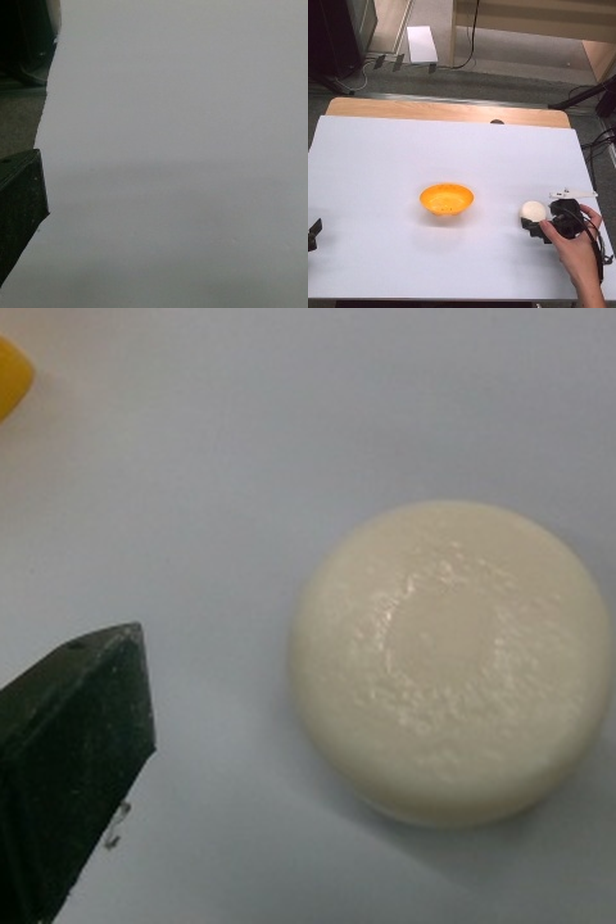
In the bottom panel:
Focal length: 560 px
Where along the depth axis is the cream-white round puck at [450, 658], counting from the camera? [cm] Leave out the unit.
10.2
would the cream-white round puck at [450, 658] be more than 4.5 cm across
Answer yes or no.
yes
